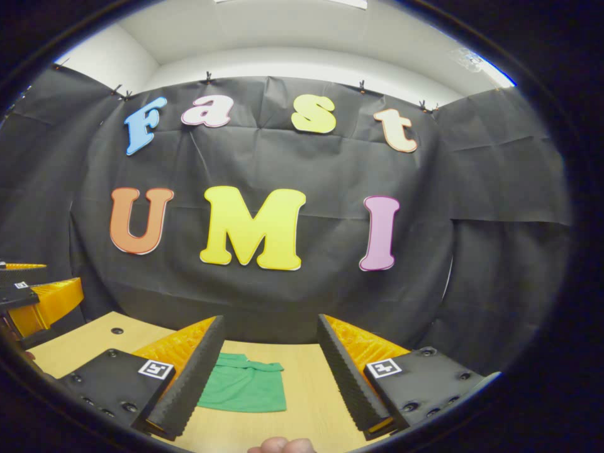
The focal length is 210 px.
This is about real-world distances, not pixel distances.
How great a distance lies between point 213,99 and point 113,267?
973mm

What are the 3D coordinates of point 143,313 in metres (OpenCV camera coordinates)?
(-0.629, 0.409, 0.559)

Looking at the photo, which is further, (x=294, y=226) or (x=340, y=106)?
(x=340, y=106)

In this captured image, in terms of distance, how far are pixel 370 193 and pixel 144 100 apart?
1270 millimetres

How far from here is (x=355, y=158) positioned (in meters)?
0.77

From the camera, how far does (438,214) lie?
76.3 centimetres

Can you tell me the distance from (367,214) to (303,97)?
2.222 feet

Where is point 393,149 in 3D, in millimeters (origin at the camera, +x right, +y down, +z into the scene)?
(433, -395, 800)

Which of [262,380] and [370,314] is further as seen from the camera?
[370,314]

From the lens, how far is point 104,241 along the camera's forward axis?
1.771ft

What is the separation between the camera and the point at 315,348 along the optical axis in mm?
640

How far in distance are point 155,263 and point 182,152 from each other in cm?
50.6

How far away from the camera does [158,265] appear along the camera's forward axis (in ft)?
1.95

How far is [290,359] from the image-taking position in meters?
0.55

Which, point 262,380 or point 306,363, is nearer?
point 262,380

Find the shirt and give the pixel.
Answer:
[245, 385]

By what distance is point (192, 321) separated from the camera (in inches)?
23.62

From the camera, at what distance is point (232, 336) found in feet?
2.06
